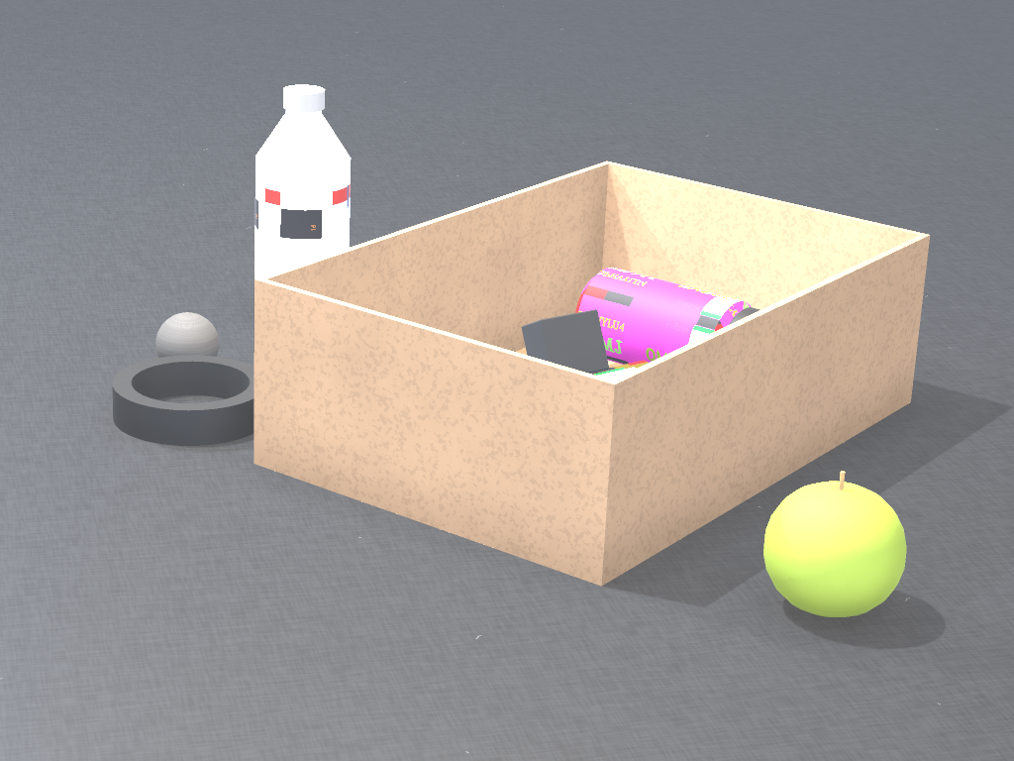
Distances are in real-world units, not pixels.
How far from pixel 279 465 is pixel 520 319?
274mm

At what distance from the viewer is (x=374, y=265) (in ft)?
4.69

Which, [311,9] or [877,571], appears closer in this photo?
[877,571]

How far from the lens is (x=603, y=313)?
1.51 meters

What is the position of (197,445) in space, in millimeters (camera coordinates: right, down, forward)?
(-195, 41, 1409)

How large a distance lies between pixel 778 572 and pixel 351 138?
1.03 m

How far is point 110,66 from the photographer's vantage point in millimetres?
2364

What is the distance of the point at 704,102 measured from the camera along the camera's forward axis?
2.33m

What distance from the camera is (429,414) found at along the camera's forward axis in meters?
1.29

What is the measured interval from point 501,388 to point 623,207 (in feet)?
1.34

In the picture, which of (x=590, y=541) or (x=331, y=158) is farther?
(x=331, y=158)

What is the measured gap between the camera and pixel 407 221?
1885mm

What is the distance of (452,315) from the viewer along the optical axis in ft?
4.96

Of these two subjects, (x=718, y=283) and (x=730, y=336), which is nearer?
(x=730, y=336)

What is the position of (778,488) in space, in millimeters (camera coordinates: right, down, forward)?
(168, 67, 1387)

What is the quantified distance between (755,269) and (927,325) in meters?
0.19

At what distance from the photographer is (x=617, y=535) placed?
4.090 ft

